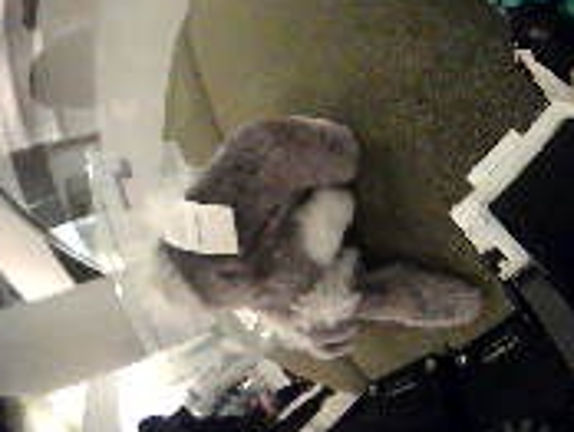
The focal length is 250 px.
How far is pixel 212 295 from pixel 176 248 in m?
0.03

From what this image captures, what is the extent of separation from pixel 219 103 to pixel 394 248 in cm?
27.9

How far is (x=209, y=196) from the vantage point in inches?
4.67

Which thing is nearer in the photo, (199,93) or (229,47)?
(229,47)

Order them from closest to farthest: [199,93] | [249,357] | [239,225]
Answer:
[239,225], [249,357], [199,93]

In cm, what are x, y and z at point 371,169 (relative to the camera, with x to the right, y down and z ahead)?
(4.9, -2.6, 14.1)

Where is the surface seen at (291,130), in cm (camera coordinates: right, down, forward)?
(0.1, -4.1, 11.9)

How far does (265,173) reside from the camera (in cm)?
12.1

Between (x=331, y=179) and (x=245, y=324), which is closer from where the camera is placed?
(x=331, y=179)

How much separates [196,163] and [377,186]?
1.355 feet

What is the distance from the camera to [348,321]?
0.503 ft

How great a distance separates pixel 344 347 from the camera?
184 mm

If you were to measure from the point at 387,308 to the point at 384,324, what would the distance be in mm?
79

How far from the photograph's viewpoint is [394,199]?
13.7cm

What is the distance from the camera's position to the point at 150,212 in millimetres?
133

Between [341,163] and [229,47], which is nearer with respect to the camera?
[341,163]

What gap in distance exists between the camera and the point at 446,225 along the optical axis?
0.381 feet

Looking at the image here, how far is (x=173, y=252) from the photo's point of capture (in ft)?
0.39

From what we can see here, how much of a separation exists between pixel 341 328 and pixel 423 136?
0.13 metres

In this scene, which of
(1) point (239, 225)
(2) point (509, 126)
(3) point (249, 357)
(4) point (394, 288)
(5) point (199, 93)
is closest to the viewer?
(2) point (509, 126)

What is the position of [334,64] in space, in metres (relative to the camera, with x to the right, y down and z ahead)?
(0.026, -0.093, 0.134)

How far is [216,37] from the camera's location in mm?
270

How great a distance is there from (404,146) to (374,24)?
7.1 cm
